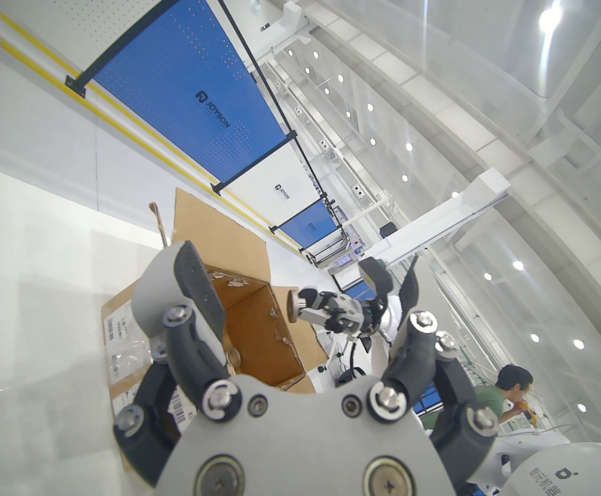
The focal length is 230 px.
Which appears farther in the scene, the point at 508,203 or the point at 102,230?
the point at 508,203

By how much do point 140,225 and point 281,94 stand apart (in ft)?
22.205

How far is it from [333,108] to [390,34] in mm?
2296

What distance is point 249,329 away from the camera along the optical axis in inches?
22.38

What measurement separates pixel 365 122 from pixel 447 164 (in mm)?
2710

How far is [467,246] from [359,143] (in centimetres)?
436.0

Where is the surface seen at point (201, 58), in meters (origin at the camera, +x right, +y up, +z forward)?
(-0.764, 1.412, 1.585)

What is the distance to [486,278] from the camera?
5.735m

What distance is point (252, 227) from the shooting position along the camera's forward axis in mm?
3176

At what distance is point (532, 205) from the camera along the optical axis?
3.963 meters

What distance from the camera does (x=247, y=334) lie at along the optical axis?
567 mm

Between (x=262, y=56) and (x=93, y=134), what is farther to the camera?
(x=262, y=56)

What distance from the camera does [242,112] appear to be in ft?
6.645

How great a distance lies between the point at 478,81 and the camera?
4150mm

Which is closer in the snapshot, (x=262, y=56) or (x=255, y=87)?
(x=255, y=87)

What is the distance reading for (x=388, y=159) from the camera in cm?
666.5

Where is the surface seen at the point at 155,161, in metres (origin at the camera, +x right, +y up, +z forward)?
(-1.285, 0.747, 1.879)

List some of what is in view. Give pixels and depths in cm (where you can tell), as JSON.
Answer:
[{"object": "box", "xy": [217, 234], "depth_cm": 43.4}, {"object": "flange", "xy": [294, 306]}]
